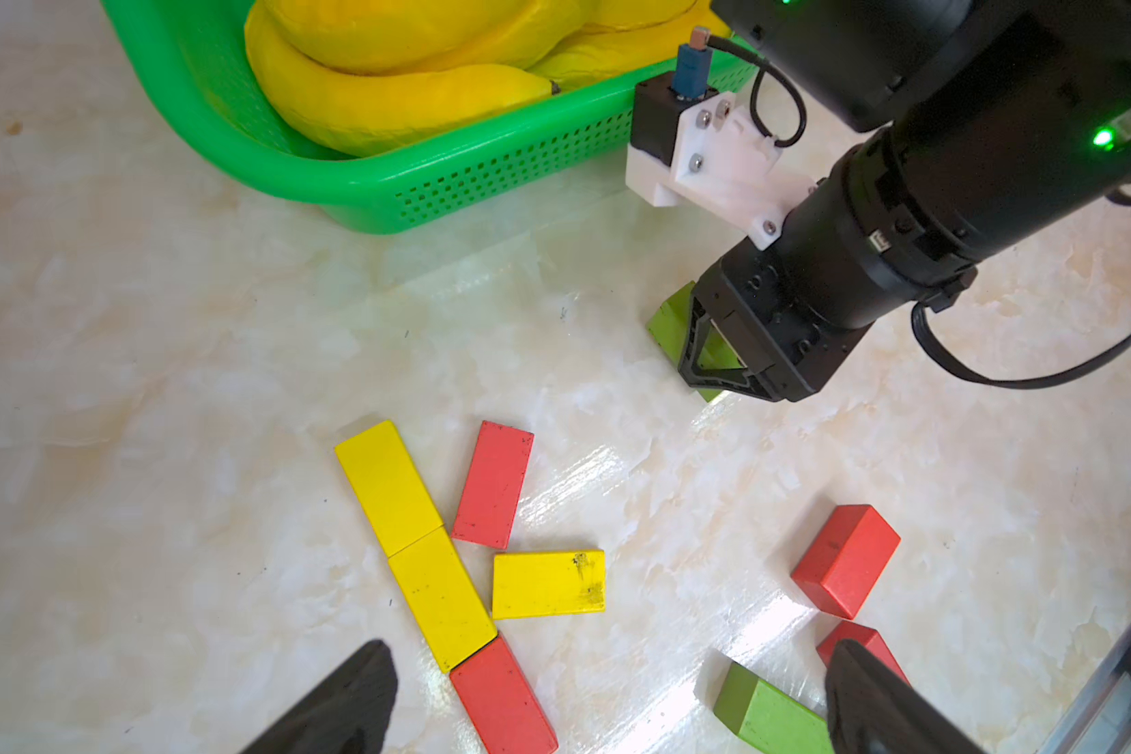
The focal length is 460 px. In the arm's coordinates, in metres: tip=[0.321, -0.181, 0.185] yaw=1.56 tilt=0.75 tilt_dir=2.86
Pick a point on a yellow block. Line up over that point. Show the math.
Yellow block: at (547, 583)
Where the gripper would land: (545, 577)
Error right in the picture ≈ 0.001 m
Error up in the picture ≈ -0.003 m
Picture right, in the arm's axes = (cos(yaw), sin(yaw)) = (cos(1.56), sin(1.56)) = (0.011, 1.000)
Picture up, in the arm's axes = (-sin(yaw), cos(yaw)) = (-1.000, 0.011)
Move = error right × picture right + error up × picture up = 0.001 × (0.011, 1.000) + (-0.003) × (-1.000, 0.011) = (0.003, 0.001) m
Target = tip + move = (0.321, -0.181) + (0.003, 0.001) = (0.324, -0.180) m
Length of the move = √(0.003² + 0.001²) = 0.003 m
Already lined up (within 0.02 m)? 0.003 < 0.02, so yes
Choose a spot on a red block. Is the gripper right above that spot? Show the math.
Red block: at (492, 485)
Where the gripper would land: (545, 577)
Error right in the picture ≈ -0.029 m
Error up in the picture ≈ 0.046 m
Picture right, in the arm's axes = (cos(yaw), sin(yaw)) = (cos(1.56), sin(1.56)) = (0.011, 1.000)
Picture up, in the arm's axes = (-sin(yaw), cos(yaw)) = (-1.000, 0.011)
Move = error right × picture right + error up × picture up = -0.029 × (0.011, 1.000) + 0.046 × (-1.000, 0.011) = (-0.046, -0.028) m
Target = tip + move = (0.321, -0.181) + (-0.046, -0.028) = (0.275, -0.209) m
Length of the move = √((-0.046)² + (-0.028)²) = 0.054 m
Lined up (within 0.02 m)? 0.054 ≥ 0.02, so no
